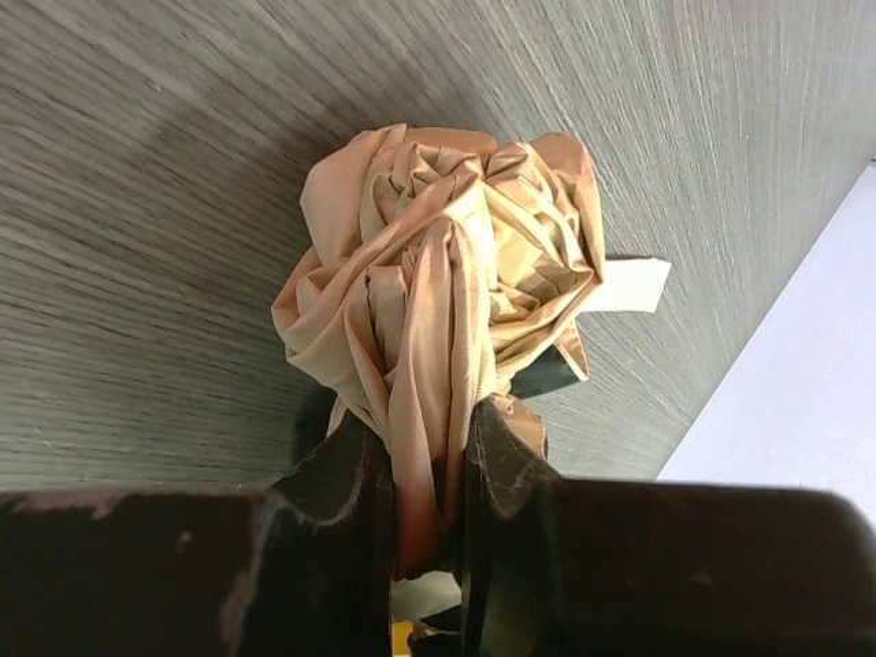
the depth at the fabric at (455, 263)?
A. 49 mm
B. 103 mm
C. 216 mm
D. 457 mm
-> B
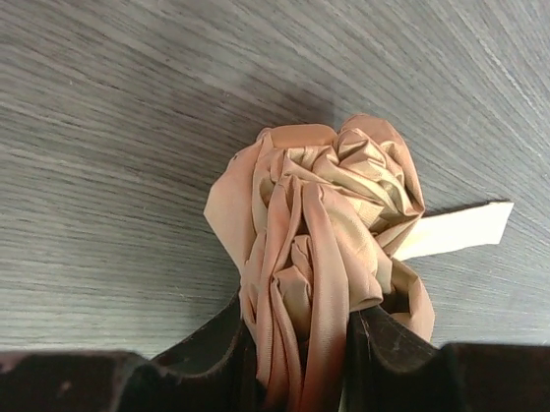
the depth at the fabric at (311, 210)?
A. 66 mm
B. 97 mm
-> B
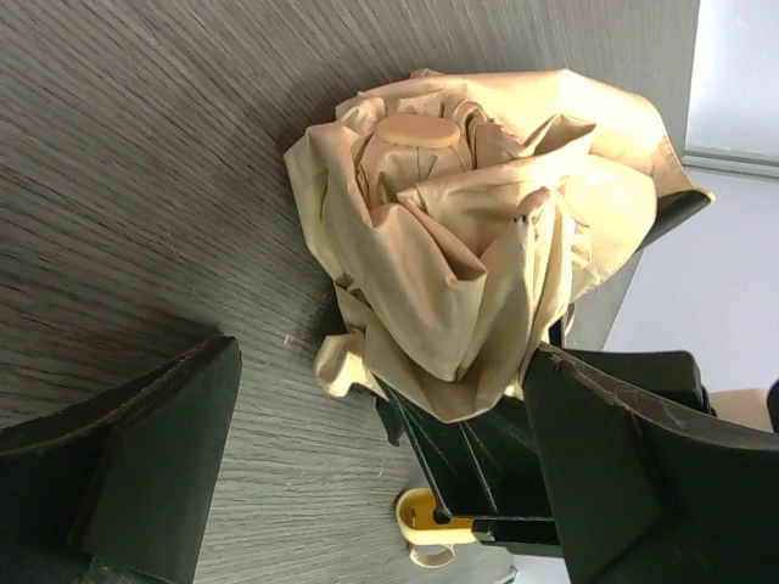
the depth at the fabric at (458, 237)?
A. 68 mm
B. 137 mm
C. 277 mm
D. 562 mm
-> B
